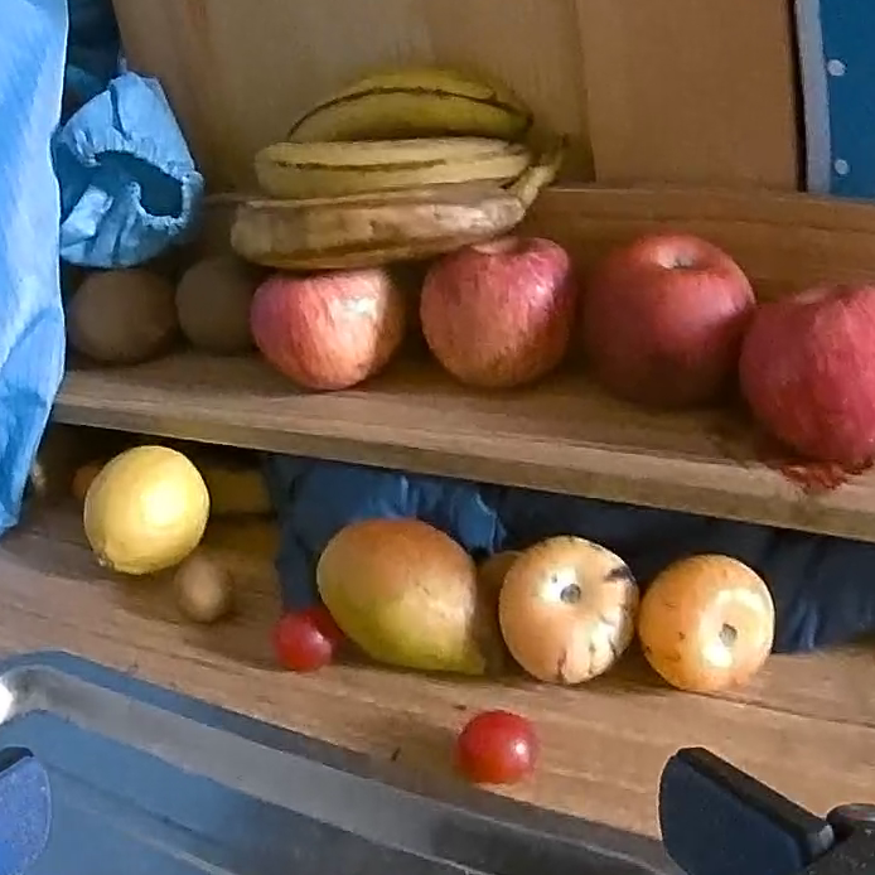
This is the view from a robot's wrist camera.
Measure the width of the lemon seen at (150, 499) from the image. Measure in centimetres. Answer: Approx. 5.5 centimetres
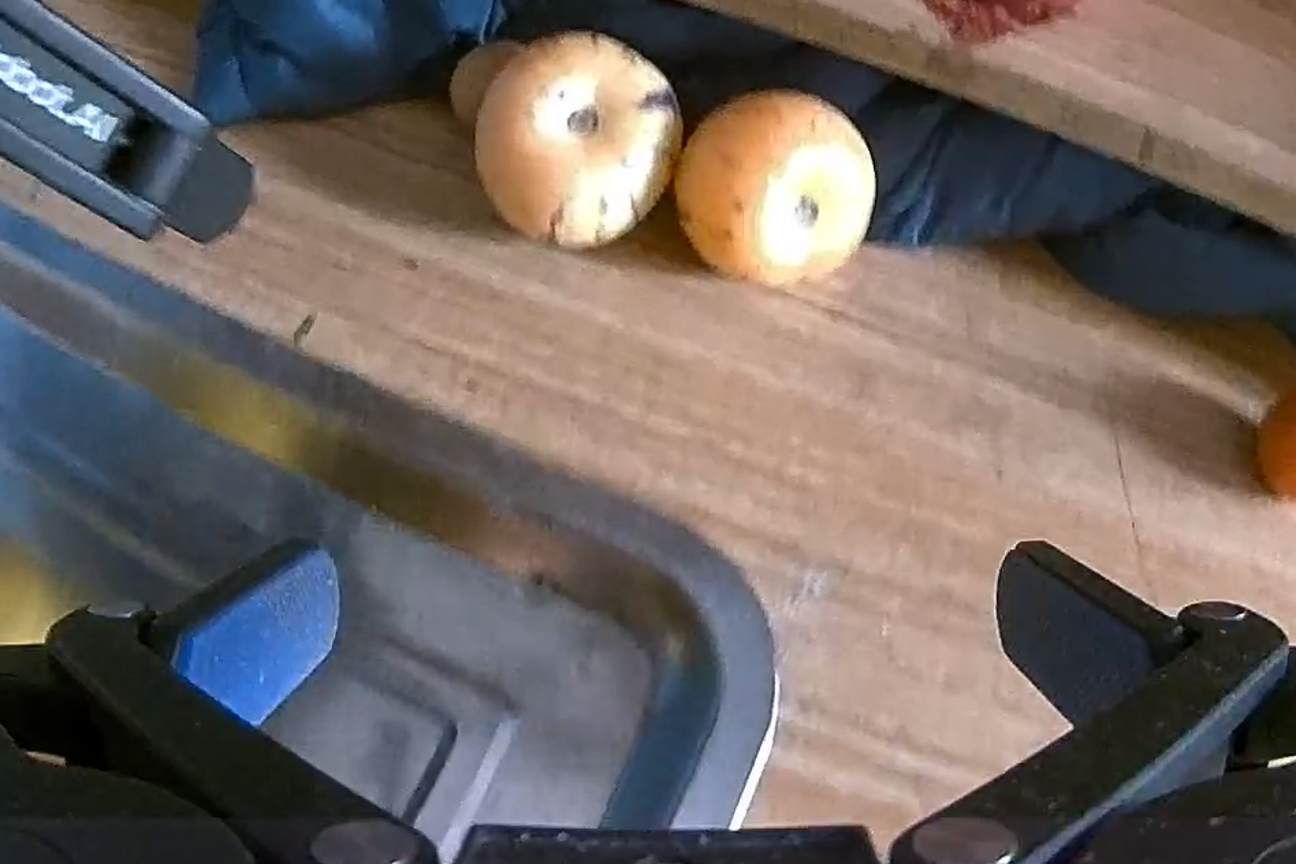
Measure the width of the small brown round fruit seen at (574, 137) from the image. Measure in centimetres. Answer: Approx. 4.6 centimetres
